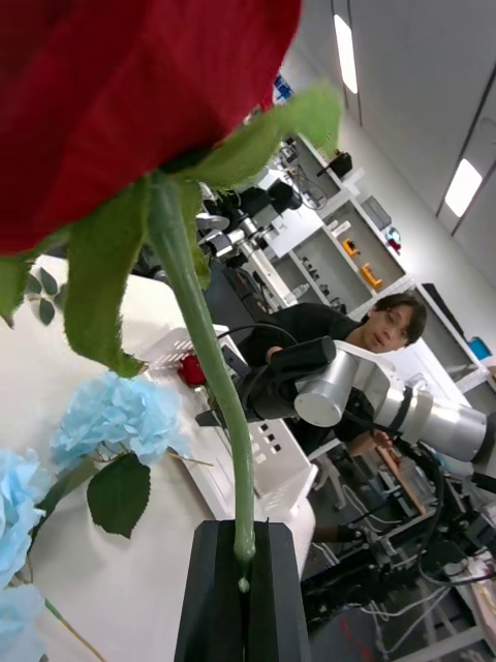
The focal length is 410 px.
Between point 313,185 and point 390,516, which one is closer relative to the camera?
point 390,516

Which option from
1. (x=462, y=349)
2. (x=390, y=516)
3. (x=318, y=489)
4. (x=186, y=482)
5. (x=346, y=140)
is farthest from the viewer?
(x=346, y=140)

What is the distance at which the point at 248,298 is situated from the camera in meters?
5.22

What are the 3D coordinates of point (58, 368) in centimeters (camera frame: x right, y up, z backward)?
(-25.6, -5.1, -55.1)

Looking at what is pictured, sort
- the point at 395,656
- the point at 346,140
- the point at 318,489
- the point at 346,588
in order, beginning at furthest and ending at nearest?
the point at 346,140 > the point at 318,489 > the point at 395,656 > the point at 346,588

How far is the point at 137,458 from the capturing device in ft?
1.55

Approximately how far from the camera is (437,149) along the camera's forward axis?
14.081ft

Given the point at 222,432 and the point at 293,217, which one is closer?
the point at 222,432

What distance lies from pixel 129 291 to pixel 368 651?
109.72 inches

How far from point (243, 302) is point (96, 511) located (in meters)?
4.78

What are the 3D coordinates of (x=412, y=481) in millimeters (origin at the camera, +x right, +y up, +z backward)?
(1272, -1147, -3072)

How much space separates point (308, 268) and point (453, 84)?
113.18 inches

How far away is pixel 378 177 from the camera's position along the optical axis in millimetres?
5696

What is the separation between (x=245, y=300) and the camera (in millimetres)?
5225

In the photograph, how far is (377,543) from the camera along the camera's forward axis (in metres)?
1.03

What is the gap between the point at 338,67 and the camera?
200.86 inches

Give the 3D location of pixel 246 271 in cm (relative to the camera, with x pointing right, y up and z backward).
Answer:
(0.7, 80.9, -550.4)

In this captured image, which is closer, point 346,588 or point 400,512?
point 346,588

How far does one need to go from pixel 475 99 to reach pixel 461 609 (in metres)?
4.71

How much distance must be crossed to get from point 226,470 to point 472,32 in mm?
3494

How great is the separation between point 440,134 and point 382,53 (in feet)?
3.25

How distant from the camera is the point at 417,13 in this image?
3155mm

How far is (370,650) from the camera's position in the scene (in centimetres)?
250.1
